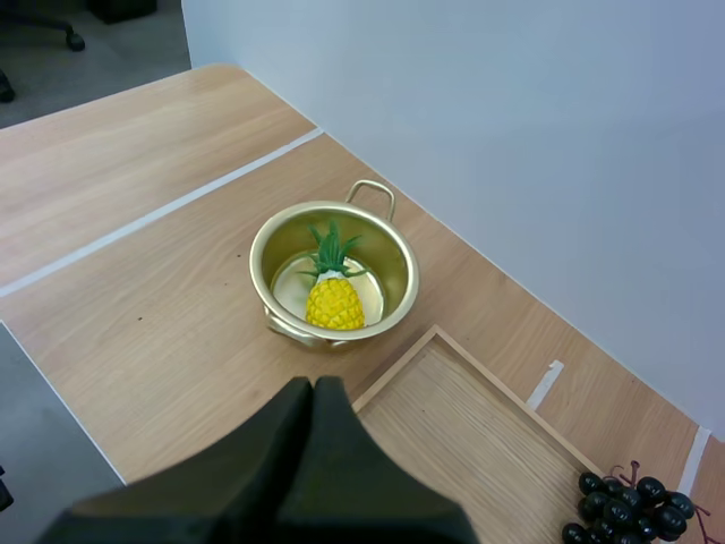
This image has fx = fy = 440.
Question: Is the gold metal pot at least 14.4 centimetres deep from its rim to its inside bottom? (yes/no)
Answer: No.

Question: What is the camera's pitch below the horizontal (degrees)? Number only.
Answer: 53

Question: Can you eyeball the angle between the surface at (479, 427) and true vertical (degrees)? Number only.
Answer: 89

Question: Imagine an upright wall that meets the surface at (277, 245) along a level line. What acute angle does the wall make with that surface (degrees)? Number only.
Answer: 9

